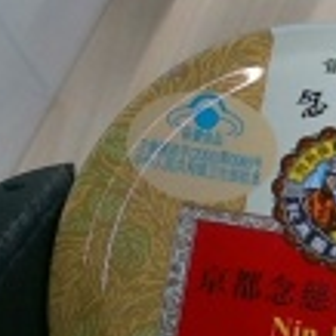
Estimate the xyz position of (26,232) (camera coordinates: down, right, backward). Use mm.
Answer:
(8, -16, -82)

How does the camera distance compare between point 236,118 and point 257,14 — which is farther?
point 257,14

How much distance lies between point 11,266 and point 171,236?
0.71 inches

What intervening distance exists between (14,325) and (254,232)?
29 millimetres

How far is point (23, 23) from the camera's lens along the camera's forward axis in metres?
0.229

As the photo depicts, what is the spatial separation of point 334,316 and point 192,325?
0.016 meters

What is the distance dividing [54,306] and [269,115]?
3.4 centimetres

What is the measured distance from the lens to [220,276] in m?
0.078

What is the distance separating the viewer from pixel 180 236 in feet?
0.262

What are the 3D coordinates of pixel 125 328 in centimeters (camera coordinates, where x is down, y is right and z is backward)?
(1.9, -0.5, -7.9)

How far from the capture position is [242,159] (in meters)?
0.080

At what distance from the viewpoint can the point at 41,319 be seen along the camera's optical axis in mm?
85

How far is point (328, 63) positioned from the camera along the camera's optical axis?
0.081 m

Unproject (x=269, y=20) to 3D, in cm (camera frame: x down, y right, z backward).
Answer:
(-4.9, 3.4, -22.1)

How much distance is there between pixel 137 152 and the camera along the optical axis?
0.083m

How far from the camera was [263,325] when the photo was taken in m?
0.076

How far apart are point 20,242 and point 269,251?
29 millimetres

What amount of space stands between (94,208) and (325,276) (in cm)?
2.9

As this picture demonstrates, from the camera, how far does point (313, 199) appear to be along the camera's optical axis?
7.8 cm
